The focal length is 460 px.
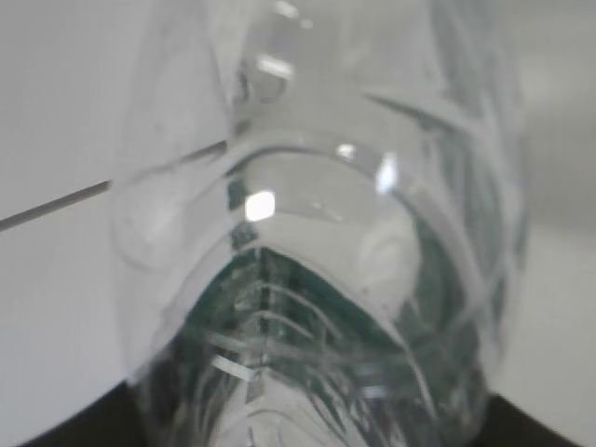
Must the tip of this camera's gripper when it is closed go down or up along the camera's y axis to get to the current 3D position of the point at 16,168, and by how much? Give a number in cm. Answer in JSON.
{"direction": "up", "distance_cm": 6.1}

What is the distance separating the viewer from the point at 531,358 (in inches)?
10.75

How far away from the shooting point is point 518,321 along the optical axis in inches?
10.63

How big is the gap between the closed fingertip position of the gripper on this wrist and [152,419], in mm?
56

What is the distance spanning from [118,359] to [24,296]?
98 mm

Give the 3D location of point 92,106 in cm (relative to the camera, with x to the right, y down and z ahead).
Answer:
(-16.3, -8.1, 36.6)

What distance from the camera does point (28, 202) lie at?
1.140 feet

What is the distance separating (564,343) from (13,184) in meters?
0.376

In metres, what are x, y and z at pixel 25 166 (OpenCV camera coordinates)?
(-0.202, -0.031, 0.343)

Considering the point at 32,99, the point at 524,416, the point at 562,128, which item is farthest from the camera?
the point at 32,99

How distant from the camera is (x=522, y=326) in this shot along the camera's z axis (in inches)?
10.58

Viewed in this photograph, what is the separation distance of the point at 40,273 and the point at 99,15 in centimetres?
20.6

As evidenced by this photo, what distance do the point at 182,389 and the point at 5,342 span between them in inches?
13.46

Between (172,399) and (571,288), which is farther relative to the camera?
(571,288)

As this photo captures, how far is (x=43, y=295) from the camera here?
0.363 meters

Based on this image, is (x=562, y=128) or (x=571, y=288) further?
(x=571, y=288)

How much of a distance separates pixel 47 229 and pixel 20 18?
0.509 feet

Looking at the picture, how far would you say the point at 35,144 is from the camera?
1.134 feet

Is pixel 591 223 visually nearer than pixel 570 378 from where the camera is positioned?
Yes

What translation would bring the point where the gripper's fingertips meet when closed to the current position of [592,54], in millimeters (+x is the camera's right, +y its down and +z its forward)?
(117, -94, 66)

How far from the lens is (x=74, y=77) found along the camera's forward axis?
356 millimetres

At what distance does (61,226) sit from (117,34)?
0.160m

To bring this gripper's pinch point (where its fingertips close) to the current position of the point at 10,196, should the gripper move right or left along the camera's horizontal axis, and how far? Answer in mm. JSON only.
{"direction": "left", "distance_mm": 213}

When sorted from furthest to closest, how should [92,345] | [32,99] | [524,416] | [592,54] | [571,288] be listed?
[92,345] → [32,99] → [571,288] → [592,54] → [524,416]

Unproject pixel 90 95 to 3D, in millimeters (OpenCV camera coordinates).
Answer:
(-164, -89, 364)

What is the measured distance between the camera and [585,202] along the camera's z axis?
0.213m

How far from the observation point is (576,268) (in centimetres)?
22.8
